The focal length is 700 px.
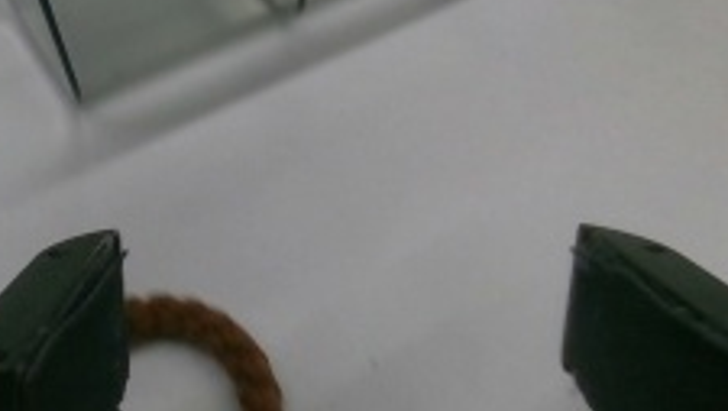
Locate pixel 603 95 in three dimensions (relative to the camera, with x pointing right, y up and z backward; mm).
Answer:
(59, 27, -185)

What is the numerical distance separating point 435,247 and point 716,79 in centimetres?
9.3

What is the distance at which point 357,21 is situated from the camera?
196mm

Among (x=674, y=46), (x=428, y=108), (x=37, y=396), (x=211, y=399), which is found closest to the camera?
(x=37, y=396)

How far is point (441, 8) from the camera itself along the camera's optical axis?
7.95 inches

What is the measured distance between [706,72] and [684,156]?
0.104ft

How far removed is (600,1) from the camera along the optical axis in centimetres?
20.8

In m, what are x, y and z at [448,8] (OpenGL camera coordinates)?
(0.022, 0.055, -0.202)

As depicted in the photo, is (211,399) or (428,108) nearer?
(211,399)

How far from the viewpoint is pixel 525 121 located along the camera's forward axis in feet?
0.58

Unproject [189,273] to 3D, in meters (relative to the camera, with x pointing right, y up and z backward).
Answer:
(-0.037, -0.014, -0.144)

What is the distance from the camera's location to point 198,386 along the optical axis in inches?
5.09

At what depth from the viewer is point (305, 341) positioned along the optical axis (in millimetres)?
137

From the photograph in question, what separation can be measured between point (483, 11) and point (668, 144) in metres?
0.06

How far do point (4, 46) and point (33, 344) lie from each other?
14.4 cm

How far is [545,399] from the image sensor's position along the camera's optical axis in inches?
5.30

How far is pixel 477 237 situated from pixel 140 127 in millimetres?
84

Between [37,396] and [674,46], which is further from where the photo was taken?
[674,46]

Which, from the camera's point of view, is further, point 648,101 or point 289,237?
point 648,101

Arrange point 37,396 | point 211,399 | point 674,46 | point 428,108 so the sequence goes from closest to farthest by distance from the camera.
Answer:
point 37,396 < point 211,399 < point 428,108 < point 674,46

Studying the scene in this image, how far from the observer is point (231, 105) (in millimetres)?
174

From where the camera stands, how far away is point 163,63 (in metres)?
0.18

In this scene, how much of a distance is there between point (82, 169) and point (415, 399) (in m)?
0.09
